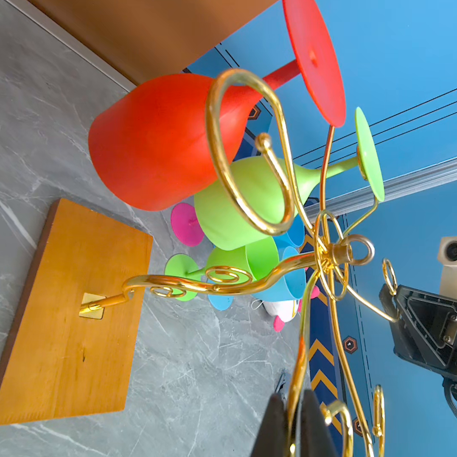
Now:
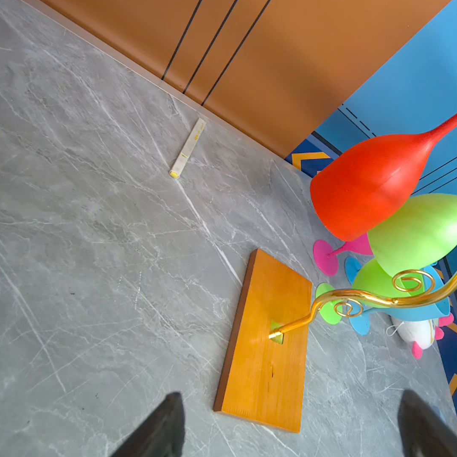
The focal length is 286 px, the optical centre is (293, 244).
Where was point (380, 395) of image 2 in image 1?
[232, 370]
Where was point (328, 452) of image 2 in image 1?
[152, 442]
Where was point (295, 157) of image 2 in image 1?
hidden
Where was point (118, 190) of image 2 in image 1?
out of view
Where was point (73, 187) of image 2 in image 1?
out of view
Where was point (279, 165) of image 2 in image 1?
hidden
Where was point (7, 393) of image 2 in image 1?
out of view
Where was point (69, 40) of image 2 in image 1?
out of view
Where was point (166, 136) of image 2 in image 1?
out of view
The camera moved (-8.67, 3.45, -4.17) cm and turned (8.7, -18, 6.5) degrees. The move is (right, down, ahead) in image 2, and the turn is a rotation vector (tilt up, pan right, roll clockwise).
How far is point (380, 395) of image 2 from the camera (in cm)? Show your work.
Same point in image 1: (232, 370)
Lens distortion: small, but non-square pixels can throw off triangulation
Depth ≈ 54.5 cm
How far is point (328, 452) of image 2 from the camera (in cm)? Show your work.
Same point in image 1: (152, 442)
Lens distortion: small, but non-square pixels can throw off triangulation
Depth ≈ 41.4 cm
